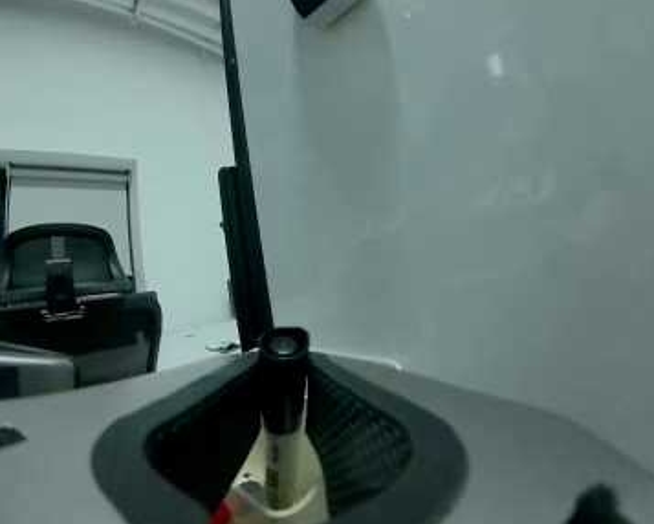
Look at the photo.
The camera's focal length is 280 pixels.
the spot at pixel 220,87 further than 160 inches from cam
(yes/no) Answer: no
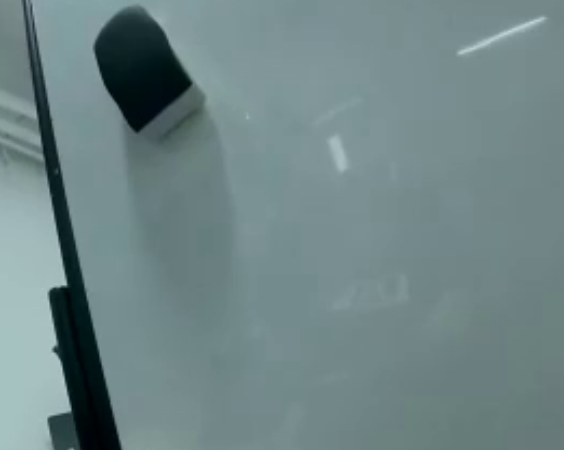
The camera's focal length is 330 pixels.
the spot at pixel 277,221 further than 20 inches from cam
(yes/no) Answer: no
